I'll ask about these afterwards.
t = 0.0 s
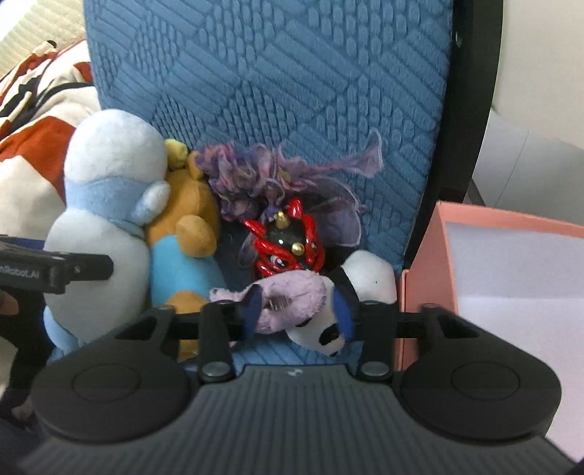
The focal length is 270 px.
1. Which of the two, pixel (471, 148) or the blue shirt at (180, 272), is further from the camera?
the blue shirt at (180, 272)
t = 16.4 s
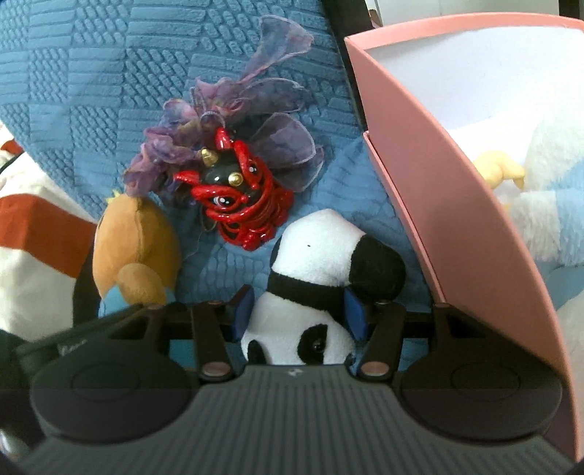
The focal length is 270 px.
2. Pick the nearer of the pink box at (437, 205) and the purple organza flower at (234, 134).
the pink box
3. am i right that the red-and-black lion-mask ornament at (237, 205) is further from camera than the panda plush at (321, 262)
yes
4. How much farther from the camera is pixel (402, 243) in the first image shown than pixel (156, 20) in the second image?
0.078 m
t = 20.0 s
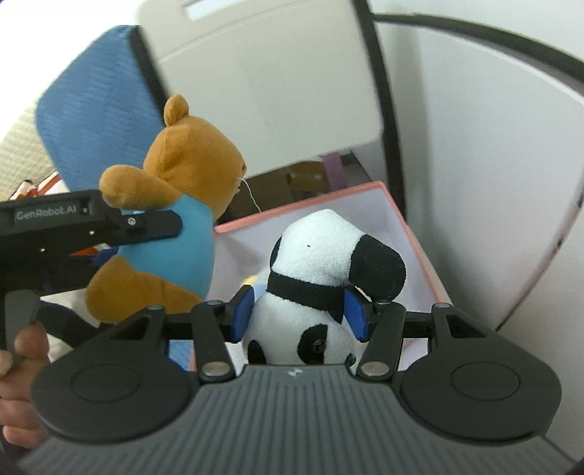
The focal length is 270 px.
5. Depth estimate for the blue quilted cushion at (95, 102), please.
approx. 0.331 m
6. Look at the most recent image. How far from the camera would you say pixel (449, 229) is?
approx. 0.447 m
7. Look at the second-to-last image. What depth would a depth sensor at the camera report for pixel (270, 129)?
approx. 0.205 m
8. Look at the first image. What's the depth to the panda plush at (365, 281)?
approx. 0.201 m
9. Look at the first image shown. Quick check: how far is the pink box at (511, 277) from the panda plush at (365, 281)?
approx. 0.125 m
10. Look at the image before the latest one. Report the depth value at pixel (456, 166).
approx. 0.072 m
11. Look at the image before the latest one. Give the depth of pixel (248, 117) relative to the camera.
approx. 0.192 m
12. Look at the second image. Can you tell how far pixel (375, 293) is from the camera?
approx. 0.111 m
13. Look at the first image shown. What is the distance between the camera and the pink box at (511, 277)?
approx. 0.161 m
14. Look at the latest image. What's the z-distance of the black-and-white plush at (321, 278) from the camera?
approx. 0.113 m
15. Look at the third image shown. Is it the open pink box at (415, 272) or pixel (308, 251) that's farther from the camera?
the open pink box at (415, 272)
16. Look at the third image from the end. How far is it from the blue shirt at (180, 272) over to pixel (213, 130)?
approx. 0.120 m
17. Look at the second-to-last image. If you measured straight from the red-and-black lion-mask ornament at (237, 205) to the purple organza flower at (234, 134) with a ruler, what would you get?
approx. 0.055 m
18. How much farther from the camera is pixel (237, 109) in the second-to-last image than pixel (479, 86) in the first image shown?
0.079 m
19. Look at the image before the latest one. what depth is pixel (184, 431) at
approx. 0.035 m
